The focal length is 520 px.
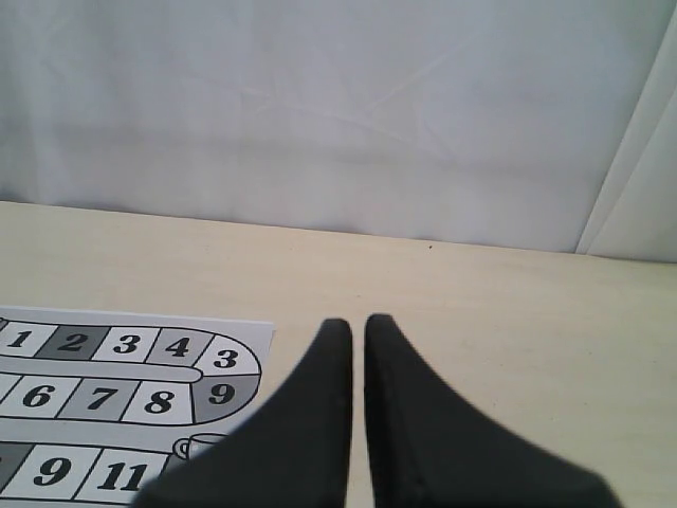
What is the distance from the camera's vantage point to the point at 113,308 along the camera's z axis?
1.698ft

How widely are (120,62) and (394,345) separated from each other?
660mm

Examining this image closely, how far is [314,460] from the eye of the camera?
60 millimetres

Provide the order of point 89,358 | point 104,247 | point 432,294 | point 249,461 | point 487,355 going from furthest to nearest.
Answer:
1. point 104,247
2. point 432,294
3. point 487,355
4. point 89,358
5. point 249,461

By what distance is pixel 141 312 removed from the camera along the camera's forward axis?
20.29 inches

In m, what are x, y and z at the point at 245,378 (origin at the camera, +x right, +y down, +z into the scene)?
(-0.077, 0.123, 0.441)

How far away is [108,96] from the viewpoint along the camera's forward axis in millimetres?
670

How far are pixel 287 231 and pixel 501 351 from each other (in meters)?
0.33

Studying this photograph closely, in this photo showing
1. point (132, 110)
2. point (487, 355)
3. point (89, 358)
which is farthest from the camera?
point (132, 110)

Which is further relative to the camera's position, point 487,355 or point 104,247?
point 104,247

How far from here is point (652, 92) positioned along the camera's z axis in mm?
619

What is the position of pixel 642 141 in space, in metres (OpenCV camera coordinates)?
(0.373, -0.111, 0.645)

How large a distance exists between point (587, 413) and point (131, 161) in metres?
0.61

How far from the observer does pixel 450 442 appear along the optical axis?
0.07 metres

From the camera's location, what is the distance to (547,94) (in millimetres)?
636

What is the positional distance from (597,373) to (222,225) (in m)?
0.48

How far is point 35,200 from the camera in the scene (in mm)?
740

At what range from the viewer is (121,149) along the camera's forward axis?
69.9cm

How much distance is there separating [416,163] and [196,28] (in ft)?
1.04

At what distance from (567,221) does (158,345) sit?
0.54m

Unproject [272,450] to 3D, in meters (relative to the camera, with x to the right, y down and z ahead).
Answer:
(-0.008, 0.026, 0.064)

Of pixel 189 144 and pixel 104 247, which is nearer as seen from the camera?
pixel 104 247

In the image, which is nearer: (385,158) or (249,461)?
(249,461)
